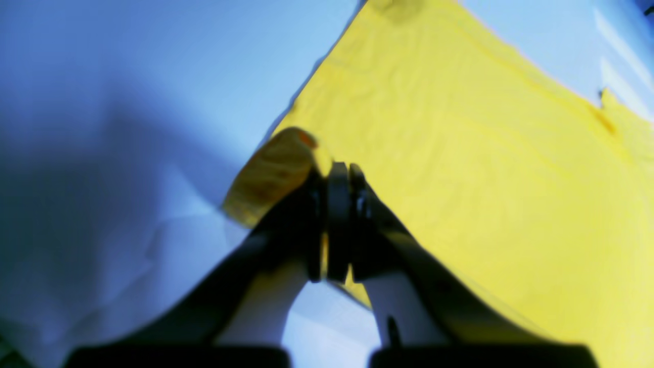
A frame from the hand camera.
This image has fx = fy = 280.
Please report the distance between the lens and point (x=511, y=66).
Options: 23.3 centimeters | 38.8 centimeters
38.8 centimeters
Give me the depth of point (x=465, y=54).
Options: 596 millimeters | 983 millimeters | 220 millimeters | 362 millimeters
362 millimeters
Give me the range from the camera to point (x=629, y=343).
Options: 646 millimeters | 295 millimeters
295 millimeters
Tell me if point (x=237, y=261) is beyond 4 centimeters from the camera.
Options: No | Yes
Yes
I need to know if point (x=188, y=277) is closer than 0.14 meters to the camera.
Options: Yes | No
No
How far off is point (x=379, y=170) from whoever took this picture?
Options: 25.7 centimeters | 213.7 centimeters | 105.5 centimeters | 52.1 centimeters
25.7 centimeters
